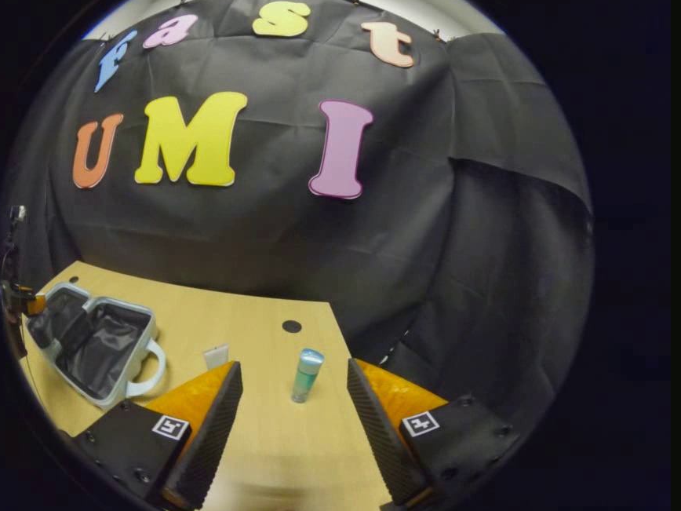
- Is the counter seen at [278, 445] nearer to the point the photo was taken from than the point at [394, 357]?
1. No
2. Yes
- 2
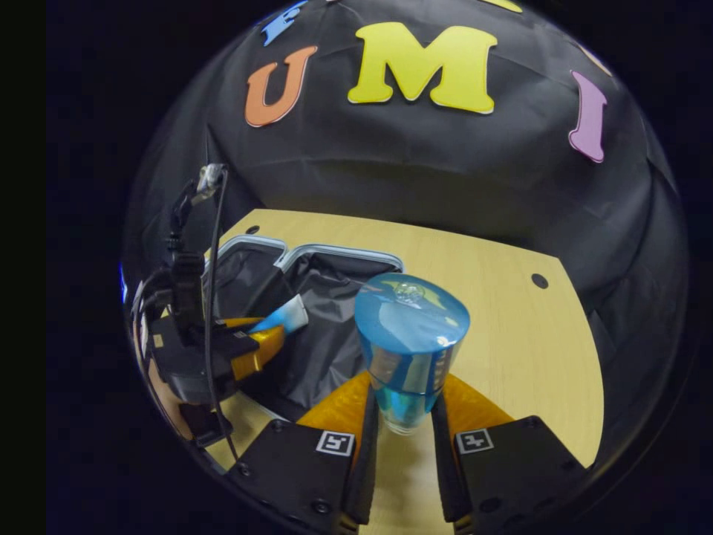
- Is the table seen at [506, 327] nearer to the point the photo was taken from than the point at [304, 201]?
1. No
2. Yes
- 2
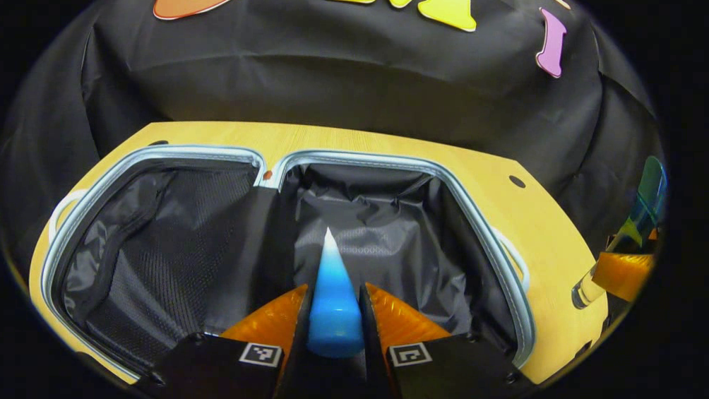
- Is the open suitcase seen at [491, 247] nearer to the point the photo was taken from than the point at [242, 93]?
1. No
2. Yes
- 2
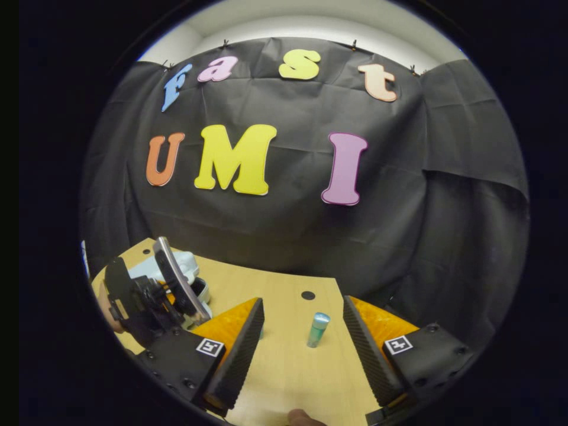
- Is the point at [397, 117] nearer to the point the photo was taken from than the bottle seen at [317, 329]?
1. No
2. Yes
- 1
